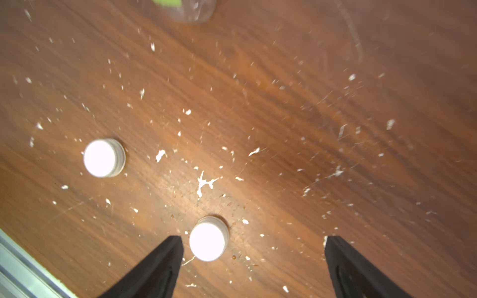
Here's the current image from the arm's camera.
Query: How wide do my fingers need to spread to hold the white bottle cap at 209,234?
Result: Approximately 3.9 centimetres.
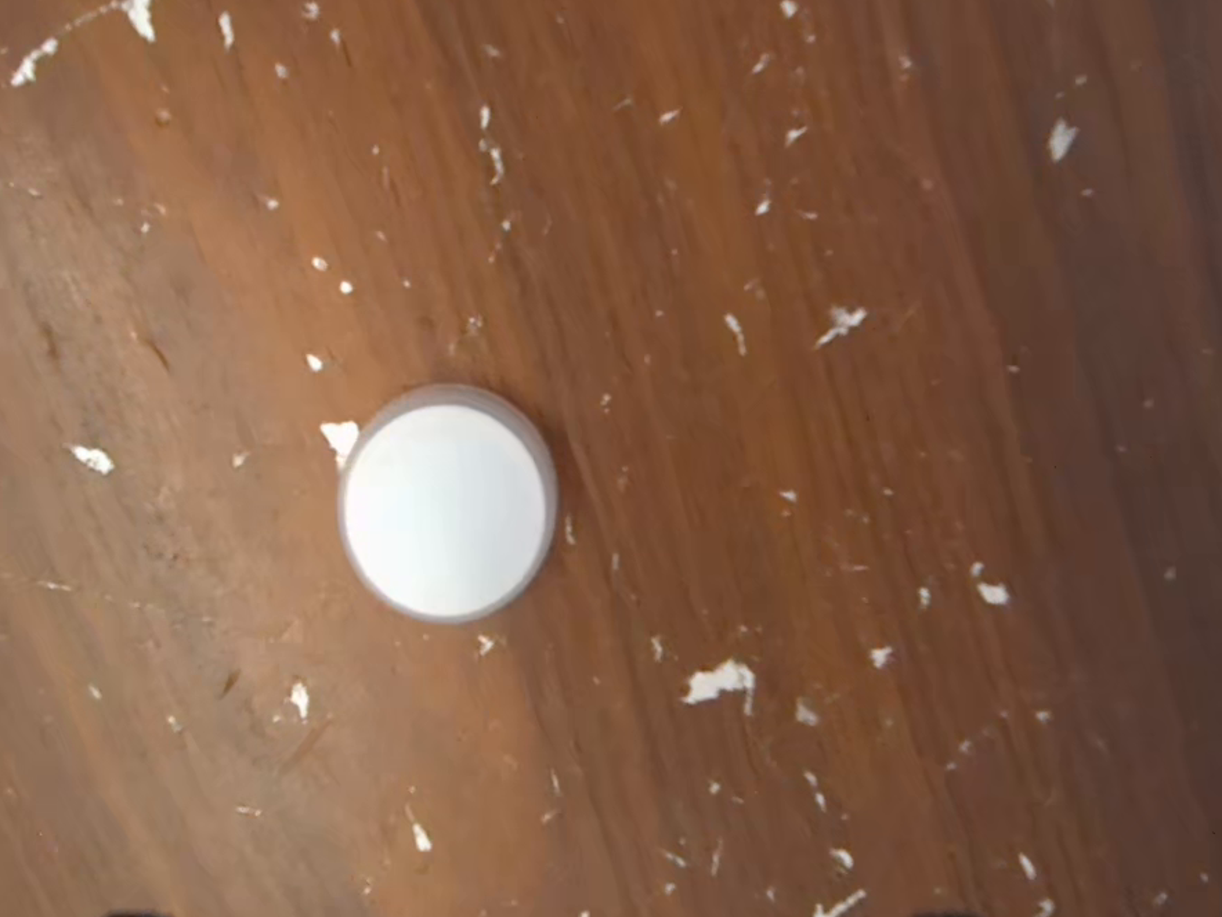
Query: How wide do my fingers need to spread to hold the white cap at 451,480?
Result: Approximately 4.1 centimetres.
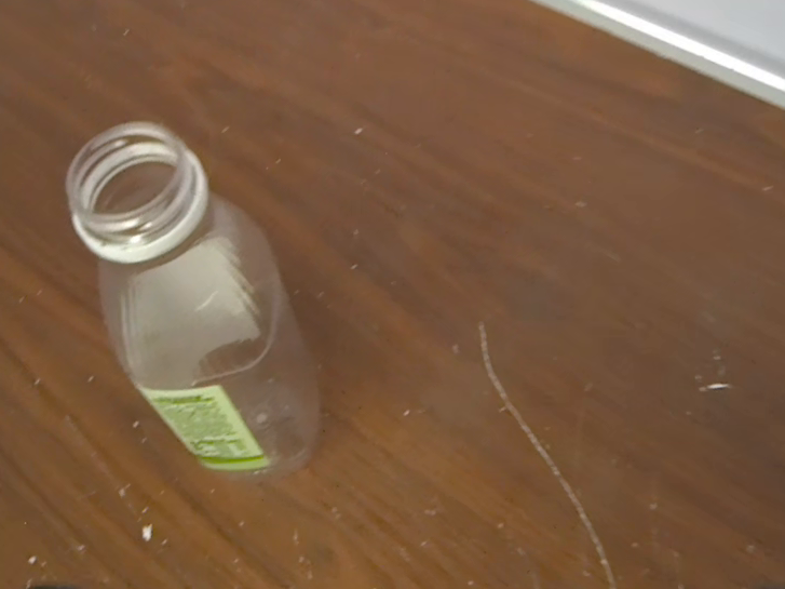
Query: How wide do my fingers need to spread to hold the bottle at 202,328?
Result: Approximately 6.4 centimetres.
